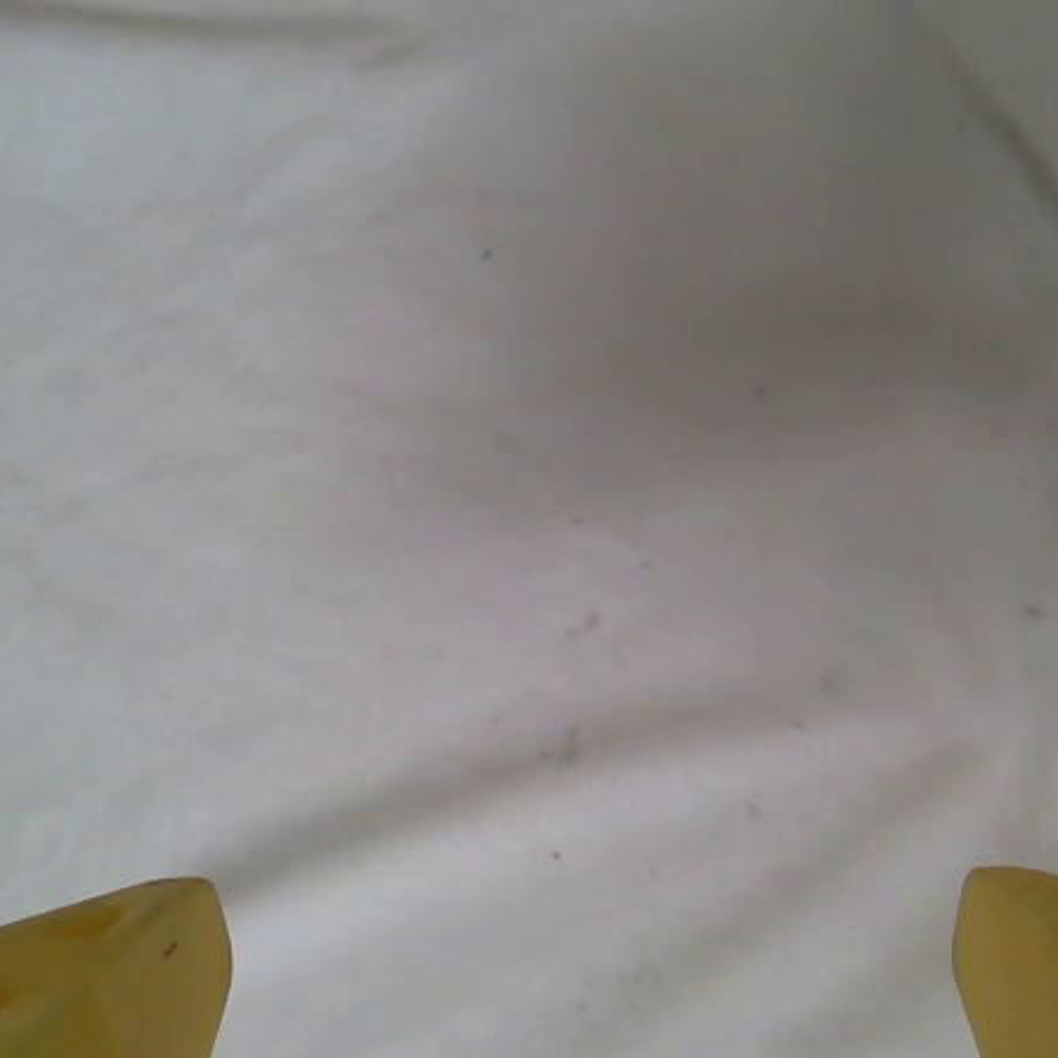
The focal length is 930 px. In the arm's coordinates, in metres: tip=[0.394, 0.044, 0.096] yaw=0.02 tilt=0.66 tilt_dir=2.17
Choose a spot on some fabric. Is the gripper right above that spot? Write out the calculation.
Fabric: pixel (565, 497)
Spot straight below the gripper: (762, 800)
Gap right in the image ≈ -0.037 m
Gap up in the image ≈ 0.059 m
Image right, in the arm's axes = (cos(yaw), sin(yaw)) = (cos(0.02), sin(0.02)) = (1.000, 0.020)
Image up, in the arm's axes = (-sin(yaw), cos(yaw)) = (-0.020, 1.000)
Move = gap right × image right + gap up × image up = -0.037 × (1.000, 0.020) + 0.059 × (-0.020, 1.000) = (-0.038, 0.058) m
Target = tip + move = (0.394, 0.044) + (-0.038, 0.058) = (0.356, 0.102) m
Distance to move = √((-0.038)² + 0.058²) = 0.069 m
Lined up (within 0.02 m)? 0.069 ≥ 0.02, so no
